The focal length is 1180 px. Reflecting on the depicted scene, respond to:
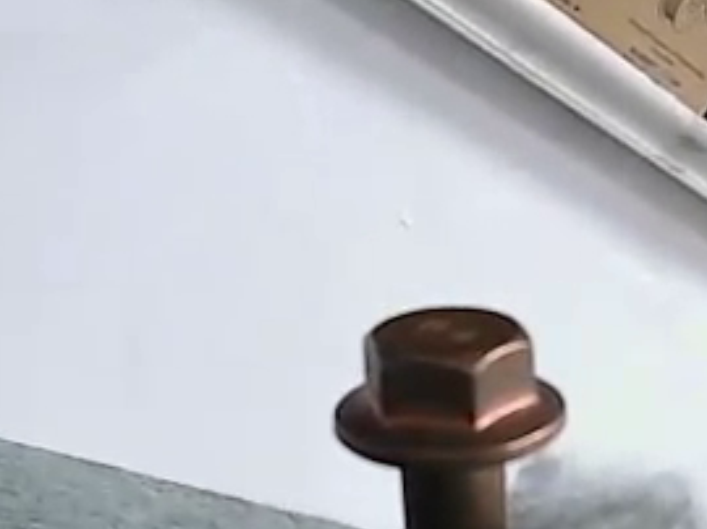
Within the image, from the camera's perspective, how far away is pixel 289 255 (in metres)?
0.51

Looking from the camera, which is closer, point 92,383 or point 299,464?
point 92,383

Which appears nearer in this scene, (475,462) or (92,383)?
(475,462)

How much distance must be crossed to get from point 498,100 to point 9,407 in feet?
0.78

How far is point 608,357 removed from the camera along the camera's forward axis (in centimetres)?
60.7

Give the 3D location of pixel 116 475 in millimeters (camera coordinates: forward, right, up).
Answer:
(508, -100, -90)

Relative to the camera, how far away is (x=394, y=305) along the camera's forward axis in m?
0.54

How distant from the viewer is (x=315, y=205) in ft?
1.65

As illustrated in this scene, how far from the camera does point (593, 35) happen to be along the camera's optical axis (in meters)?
0.49

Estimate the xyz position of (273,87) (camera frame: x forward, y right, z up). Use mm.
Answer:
(473, -30, 67)

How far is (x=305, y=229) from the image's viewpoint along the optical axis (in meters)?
0.51

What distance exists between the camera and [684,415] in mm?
646

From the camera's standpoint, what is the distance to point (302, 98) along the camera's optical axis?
480 mm

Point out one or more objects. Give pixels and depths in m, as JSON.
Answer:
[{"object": "copper-coloured bolt", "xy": [451, 412], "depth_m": 0.116}]

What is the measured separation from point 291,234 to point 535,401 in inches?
15.18

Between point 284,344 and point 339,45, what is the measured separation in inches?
5.20

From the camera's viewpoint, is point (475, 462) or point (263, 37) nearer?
point (475, 462)

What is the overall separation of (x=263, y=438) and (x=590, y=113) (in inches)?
8.15
